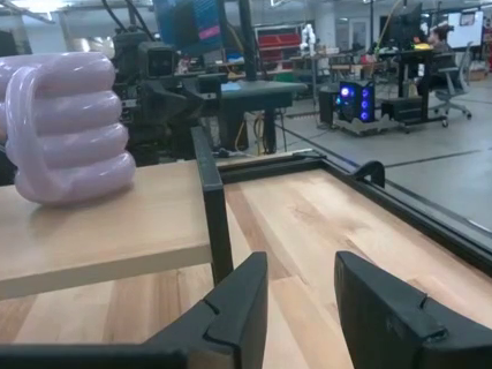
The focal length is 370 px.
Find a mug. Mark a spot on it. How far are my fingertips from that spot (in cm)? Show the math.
Where the fingertips would meet: at (301, 264), depth: about 10.9 cm
Mug: at (58, 113), depth: about 24.1 cm
Forward = object depth - fingertip depth = 24.1 - 10.9 = 13.2 cm
Right of the fingertips: about -14.5 cm
Down from the fingertips: about -7.5 cm
Straight-line distance = sqrt(forward^2 + right^2 + down^2) = sqrt(13.2^2 + (-14.5)^2 + (-7.5)^2) = 21.0 cm
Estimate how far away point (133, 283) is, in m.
0.445
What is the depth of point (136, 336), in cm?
35.7
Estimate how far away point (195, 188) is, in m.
0.293
